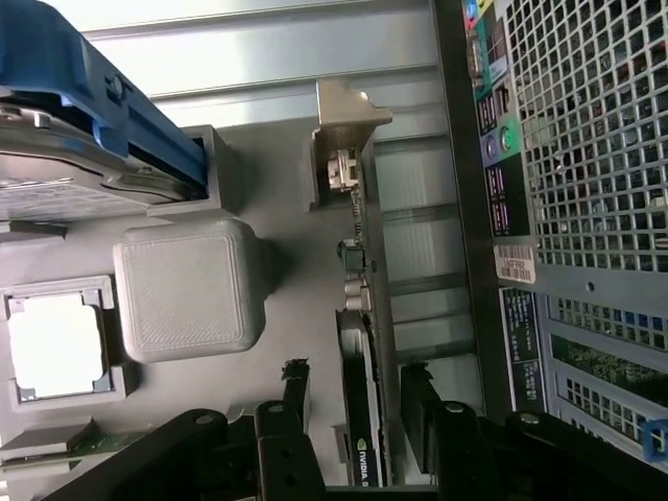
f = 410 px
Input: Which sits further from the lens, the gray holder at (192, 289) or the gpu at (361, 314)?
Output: The gpu.
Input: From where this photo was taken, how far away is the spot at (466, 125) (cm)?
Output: About 21.6 cm.
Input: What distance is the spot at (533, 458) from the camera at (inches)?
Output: About 3.6 in.
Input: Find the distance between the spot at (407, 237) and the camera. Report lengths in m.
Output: About 0.234 m.
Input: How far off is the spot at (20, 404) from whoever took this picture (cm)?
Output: About 20.6 cm.
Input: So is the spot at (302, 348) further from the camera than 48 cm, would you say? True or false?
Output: False.
